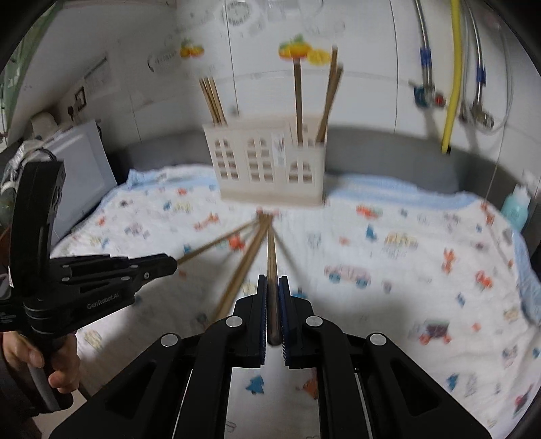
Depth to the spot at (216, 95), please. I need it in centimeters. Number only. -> 31.3
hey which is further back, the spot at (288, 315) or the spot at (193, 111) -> spot at (193, 111)
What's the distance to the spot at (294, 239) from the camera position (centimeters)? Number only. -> 28.4
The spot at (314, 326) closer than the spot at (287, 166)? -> yes
